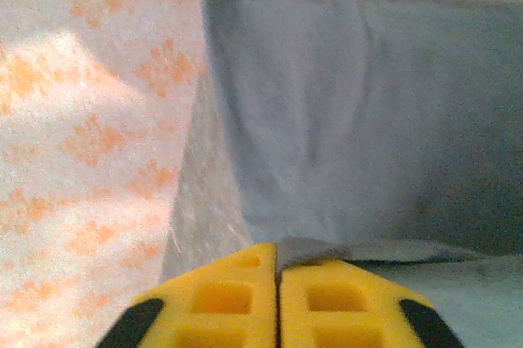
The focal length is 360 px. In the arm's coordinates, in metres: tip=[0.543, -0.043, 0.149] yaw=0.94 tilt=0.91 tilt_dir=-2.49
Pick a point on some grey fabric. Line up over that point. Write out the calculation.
Grey fabric: pixel (383, 118)
Where the gripper would land: (486, 160)
Offset right in the image ~ -0.057 m
Offset up in the image ~ 0.012 m
Image right, in the arm's axes = (cos(yaw), sin(yaw)) = (cos(0.94), sin(0.94)) = (0.590, 0.808)
Image up, in the arm's axes = (-sin(yaw), cos(yaw)) = (-0.808, 0.590)
Move = offset right * image right + offset up * image up = -0.057 * (0.590, 0.808) + 0.012 * (-0.808, 0.590) = (-0.043, -0.039) m
Goal = tip + move = (0.543, -0.043) + (-0.043, -0.039) = (0.500, -0.082) m
Length of the move = sqrt((-0.043)**2 + (-0.039)**2) = 0.058 m
Lined up already (within 0.02 m)? 0.058 >= 0.02, so no
